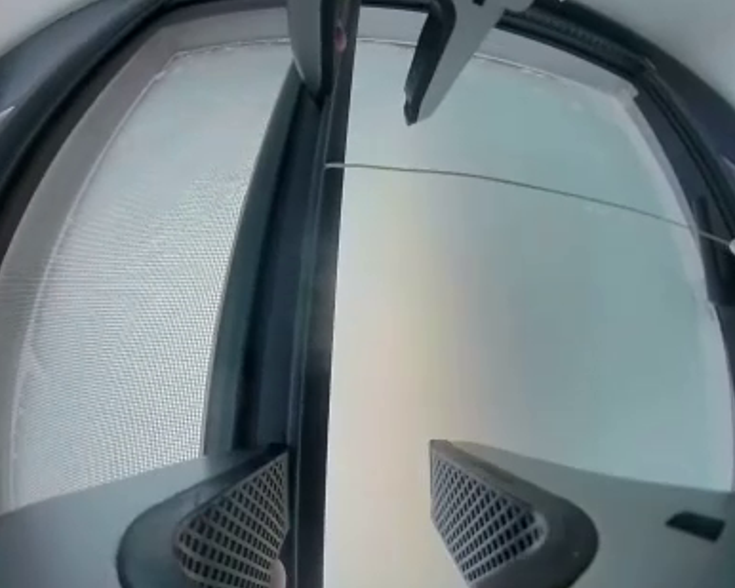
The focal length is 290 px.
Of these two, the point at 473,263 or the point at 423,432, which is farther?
the point at 473,263

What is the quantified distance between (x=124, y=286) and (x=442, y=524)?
10.65 inches

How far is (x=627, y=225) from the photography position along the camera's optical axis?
0.831ft

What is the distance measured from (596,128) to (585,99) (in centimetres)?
8.0

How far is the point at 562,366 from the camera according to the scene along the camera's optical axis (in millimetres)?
193

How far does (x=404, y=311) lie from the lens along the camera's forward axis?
0.202 meters

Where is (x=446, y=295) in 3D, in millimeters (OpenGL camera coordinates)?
(59, -1, -209)

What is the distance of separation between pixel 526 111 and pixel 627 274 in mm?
234

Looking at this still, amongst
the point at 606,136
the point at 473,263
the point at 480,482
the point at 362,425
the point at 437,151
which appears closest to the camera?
the point at 480,482

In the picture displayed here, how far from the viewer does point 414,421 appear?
0.574 feet

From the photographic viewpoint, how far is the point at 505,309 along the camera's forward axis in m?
0.208

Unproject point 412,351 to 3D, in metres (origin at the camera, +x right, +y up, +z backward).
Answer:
(0.031, -0.039, -0.192)

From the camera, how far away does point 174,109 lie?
28.1 centimetres

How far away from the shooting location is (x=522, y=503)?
2.03 inches

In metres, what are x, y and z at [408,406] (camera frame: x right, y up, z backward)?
(0.027, -0.073, -0.178)

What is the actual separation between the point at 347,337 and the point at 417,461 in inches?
3.72

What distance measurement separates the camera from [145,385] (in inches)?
6.72

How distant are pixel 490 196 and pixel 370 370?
0.619 feet

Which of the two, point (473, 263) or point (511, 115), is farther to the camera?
point (511, 115)

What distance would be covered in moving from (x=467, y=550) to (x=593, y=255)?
274mm

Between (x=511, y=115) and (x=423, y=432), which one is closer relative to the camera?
(x=423, y=432)

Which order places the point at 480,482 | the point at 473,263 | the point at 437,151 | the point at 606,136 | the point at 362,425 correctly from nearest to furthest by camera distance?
the point at 480,482 < the point at 362,425 < the point at 473,263 < the point at 437,151 < the point at 606,136

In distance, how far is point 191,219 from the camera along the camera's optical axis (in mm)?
222
